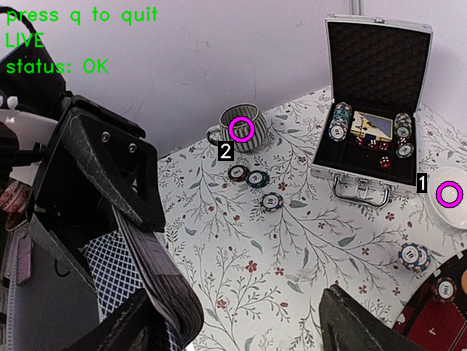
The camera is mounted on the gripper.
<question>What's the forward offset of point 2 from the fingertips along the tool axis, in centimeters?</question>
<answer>41.7 centimetres.</answer>
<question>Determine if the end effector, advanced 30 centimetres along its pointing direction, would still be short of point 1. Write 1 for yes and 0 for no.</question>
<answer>0</answer>
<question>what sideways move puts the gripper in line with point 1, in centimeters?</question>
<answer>36.8 centimetres to the right.</answer>
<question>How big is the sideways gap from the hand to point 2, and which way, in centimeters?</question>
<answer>1.3 centimetres to the right.</answer>
